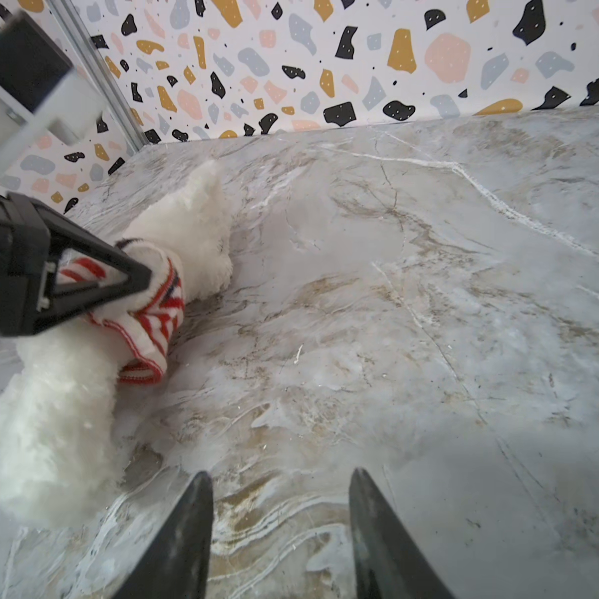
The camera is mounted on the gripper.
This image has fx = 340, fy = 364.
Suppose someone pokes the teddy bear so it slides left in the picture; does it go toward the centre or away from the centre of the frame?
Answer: away from the centre
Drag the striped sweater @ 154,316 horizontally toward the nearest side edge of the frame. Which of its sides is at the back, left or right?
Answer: right
